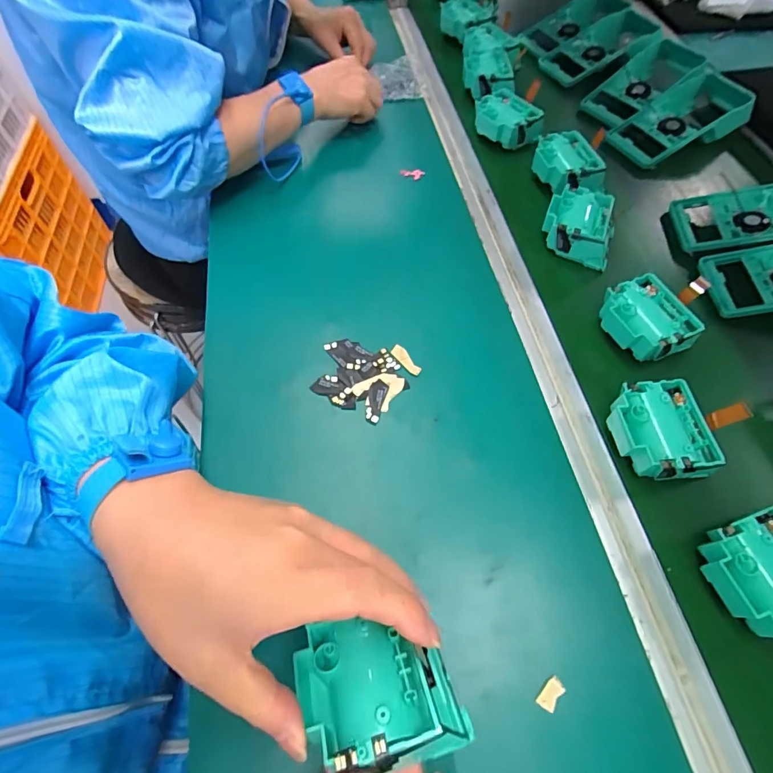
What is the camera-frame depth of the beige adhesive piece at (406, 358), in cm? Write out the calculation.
Opposite edges: (392, 347), (419, 373)
Real size parallel to the image plane ≈ 3.5 cm
Size in the image = √((419 − 392)² + (373 − 347)²) = 37 px
Focal length ≈ 430 px
Depth = focal length × real size / size in the image = 430 × 3.5 / 37 = 40.7 cm
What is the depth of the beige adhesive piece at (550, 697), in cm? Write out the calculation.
Opposite edges: (559, 679), (541, 708)
Real size parallel to the image plane ≈ 2.2 cm
Size in the image = √((559 − 541)² + (708 − 679)²) = 34 px
Depth = focal length × real size / size in the image = 430 × 2.2 / 34 = 27.8 cm
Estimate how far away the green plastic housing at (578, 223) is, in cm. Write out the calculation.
Opposite edges: (587, 188), (571, 261)
Real size parallel to the image plane ≈ 8.3 cm
Size in the image = √((587 − 571)² + (261 − 188)²) = 75 px
Depth = focal length × real size / size in the image = 430 × 8.3 / 75 = 47.6 cm
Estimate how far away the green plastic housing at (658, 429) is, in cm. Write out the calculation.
Opposite edges: (608, 429), (710, 429)
Real size parallel to the image plane ≈ 8.4 cm
Size in the image = 710 − 608 = 102 px
Depth = focal length × real size / size in the image = 430 × 8.4 / 102 = 35.4 cm
